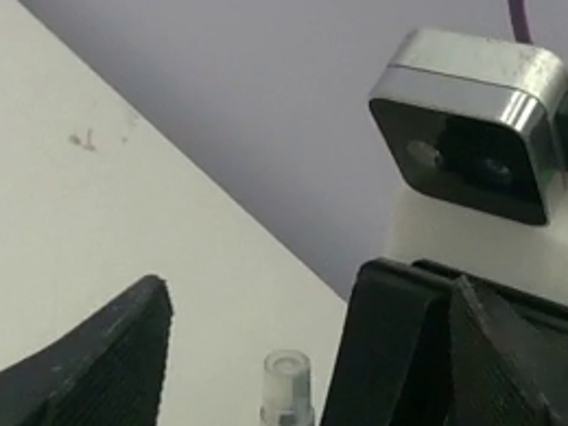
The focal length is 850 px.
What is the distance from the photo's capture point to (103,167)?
0.755 m

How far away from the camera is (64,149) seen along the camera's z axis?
742 mm

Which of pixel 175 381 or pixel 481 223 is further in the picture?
pixel 175 381

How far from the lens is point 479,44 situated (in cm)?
18.8

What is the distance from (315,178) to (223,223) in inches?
4.11

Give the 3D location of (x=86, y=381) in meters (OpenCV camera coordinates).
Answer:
(-0.024, 0.020, 0.105)

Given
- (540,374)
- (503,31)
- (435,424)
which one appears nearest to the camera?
(540,374)

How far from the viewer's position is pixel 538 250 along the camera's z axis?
0.650ft

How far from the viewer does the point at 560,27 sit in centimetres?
68.8

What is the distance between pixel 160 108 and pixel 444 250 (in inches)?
27.89

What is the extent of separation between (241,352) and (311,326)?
92 mm

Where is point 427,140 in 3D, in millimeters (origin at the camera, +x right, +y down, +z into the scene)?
(33, -17, 194)

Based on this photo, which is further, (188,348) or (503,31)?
(503,31)

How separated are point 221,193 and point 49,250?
0.720ft

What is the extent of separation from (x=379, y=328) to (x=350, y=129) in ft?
1.989

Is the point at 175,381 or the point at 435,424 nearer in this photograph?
the point at 435,424

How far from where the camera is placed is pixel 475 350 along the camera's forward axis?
12.3 centimetres

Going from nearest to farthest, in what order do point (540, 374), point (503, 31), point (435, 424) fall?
point (540, 374) < point (435, 424) < point (503, 31)

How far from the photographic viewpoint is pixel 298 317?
74.7cm

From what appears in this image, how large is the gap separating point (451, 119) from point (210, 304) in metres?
0.531

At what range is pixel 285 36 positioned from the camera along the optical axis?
2.642 feet

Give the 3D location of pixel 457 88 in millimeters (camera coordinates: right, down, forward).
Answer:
(38, -27, 184)

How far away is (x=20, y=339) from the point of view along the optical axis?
0.570m
